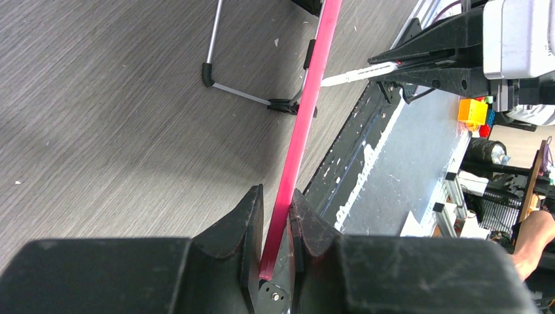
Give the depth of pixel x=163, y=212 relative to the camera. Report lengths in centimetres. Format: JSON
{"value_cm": 30}

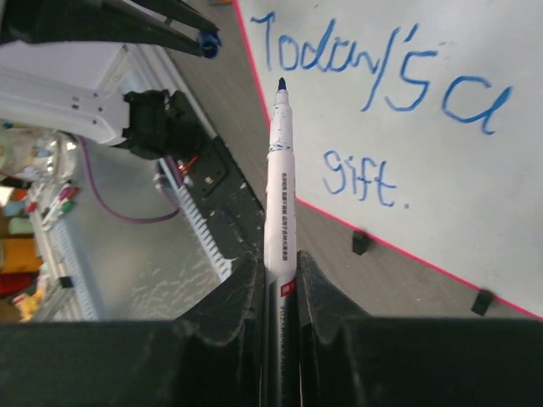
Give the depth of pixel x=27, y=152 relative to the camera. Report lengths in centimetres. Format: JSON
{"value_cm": 82}

